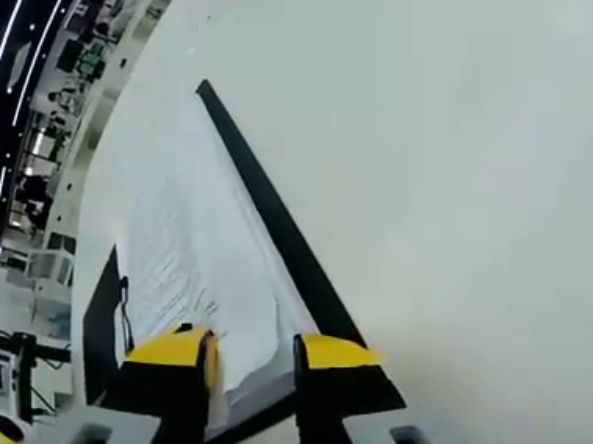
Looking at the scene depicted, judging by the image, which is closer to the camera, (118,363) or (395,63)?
(395,63)

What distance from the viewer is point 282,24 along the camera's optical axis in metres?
0.24

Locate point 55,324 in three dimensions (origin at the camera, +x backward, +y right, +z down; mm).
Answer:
(-3109, -2862, 1351)

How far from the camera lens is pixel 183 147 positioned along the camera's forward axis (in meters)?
0.30

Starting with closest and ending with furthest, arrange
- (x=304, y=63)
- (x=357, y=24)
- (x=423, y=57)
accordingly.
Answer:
(x=423, y=57)
(x=357, y=24)
(x=304, y=63)

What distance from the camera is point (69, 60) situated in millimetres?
4138

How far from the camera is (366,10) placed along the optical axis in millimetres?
169

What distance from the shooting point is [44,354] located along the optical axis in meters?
0.56

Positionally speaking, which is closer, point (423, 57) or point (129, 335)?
point (423, 57)

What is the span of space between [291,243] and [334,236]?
0.03 m

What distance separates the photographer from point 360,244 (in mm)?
141

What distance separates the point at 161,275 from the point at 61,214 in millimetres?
2751

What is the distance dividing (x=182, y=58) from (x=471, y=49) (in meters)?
0.45

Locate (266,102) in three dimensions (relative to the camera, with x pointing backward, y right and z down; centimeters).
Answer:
(-22.3, -2.0, -8.5)

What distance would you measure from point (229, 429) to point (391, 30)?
24.1cm

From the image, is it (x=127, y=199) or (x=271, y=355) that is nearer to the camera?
(x=271, y=355)

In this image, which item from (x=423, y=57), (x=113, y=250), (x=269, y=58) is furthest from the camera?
(x=113, y=250)

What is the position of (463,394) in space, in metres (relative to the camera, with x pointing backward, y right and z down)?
(-0.091, 0.059, 0.059)

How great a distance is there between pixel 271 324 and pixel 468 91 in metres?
0.14

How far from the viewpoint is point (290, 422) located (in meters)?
0.14

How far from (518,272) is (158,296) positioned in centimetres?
24.8

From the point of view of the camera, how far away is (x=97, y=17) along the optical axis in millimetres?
3479

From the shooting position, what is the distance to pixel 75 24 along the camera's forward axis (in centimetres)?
338.6
